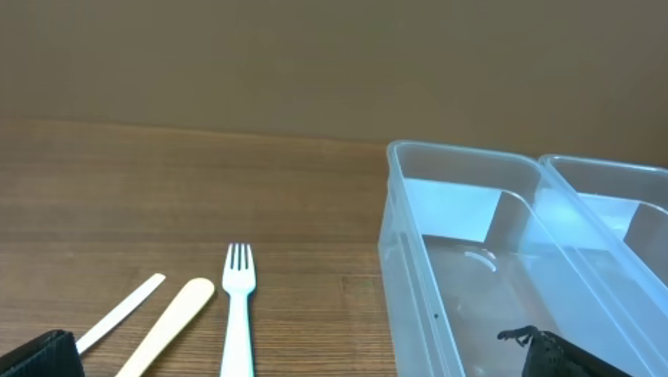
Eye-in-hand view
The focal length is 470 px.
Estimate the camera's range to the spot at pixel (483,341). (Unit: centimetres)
The camera is 34.8 cm from the spot at pixel (483,341).
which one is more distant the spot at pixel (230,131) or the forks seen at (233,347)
The spot at pixel (230,131) is the more distant one.
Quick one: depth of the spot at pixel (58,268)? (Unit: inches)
Around 13.5 in.
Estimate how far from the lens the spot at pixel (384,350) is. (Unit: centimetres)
It's 32.7 cm away.
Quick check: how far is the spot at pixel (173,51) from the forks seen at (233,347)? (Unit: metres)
Around 0.382 m, point to point.
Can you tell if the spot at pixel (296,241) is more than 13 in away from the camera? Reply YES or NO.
YES.
